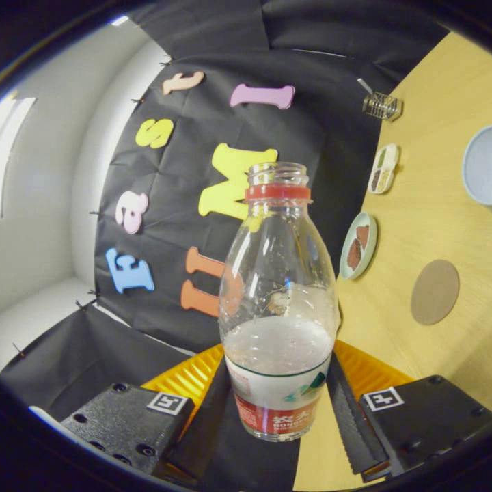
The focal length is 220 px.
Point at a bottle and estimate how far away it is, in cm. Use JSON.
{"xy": [279, 318], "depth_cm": 9.3}
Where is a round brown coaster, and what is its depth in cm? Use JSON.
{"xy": [436, 285], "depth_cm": 24.3}
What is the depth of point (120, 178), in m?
0.970
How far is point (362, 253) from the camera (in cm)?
53.8
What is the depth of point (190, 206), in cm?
89.8
